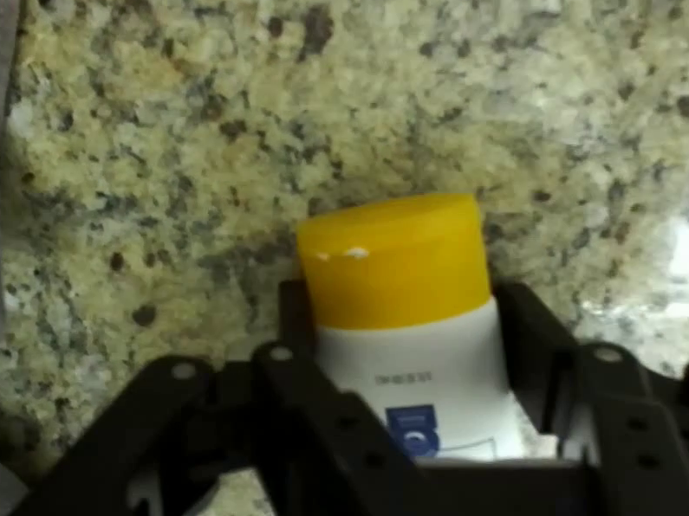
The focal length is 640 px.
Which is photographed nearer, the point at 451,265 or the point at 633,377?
the point at 633,377

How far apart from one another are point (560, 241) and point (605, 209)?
0.044 ft

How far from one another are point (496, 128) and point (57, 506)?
0.428 feet

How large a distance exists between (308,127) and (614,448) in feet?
0.348

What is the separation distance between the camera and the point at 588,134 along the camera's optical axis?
0.539ft

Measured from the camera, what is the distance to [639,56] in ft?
0.529

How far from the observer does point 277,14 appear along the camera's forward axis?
163mm

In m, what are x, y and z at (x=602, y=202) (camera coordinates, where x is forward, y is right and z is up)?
(0.166, 0.065, 0.014)

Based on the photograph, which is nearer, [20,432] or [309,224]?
[309,224]

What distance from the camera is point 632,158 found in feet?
0.540

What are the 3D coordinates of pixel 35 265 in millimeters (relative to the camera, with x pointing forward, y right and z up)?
(175, -88, -2)

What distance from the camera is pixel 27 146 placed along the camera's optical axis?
0.560 feet

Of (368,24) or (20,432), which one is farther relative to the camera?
(20,432)

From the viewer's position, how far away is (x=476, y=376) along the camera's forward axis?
0.147 meters

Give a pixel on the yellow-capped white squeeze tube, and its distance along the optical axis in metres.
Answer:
(418, 370), 0.144 metres

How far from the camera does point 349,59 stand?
164 millimetres

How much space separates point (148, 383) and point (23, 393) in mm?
93

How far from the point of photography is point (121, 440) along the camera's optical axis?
9.6 centimetres
